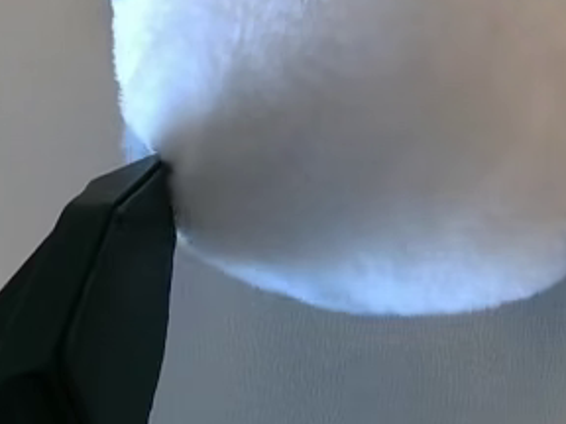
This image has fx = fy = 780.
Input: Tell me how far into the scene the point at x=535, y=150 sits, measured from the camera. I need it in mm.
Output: The depth is 110 millimeters.
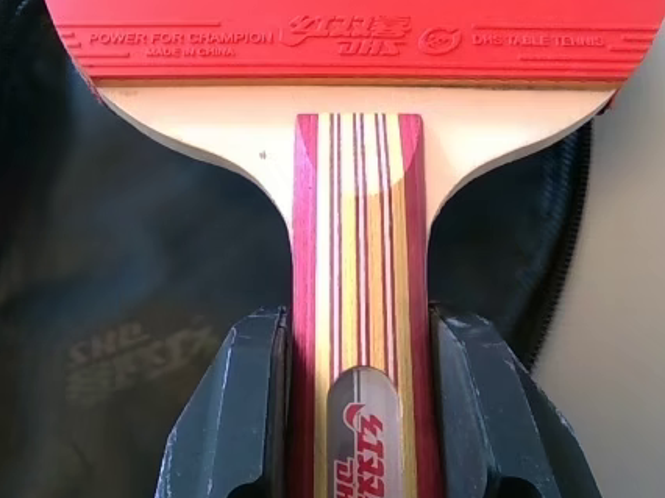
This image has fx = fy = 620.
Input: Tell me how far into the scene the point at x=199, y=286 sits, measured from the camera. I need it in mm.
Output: The depth is 151 millimeters.
